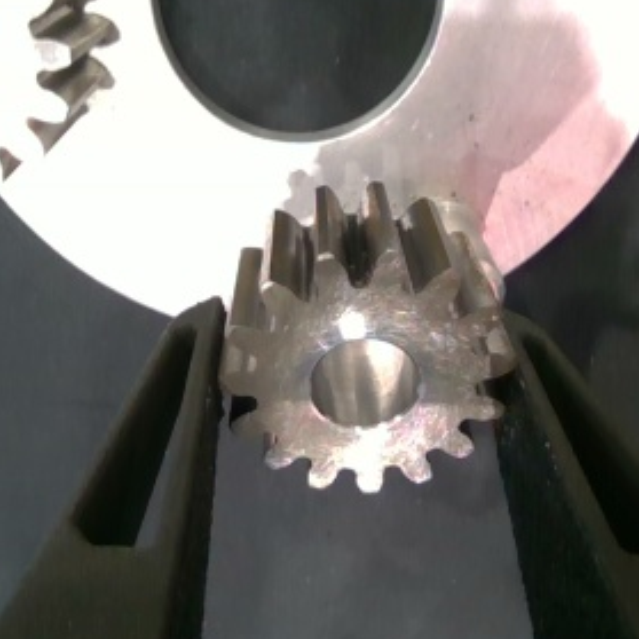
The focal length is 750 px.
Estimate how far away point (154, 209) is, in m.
0.150
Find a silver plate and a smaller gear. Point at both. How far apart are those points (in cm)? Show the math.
Silver plate: pixel (564, 76), depth ~ 13.6 cm
Smaller gear: pixel (360, 374), depth ~ 11.0 cm
Gap across the image ~ 6.7 cm
Depth gap = 13.6 - 11.0 = 2.6 cm
Total distance = sqrt(gap across the image**2 + depth gap**2) = sqrt(6.7**2 + 2.6**2) = 7.2 cm
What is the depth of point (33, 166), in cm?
14.6
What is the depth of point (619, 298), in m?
0.167
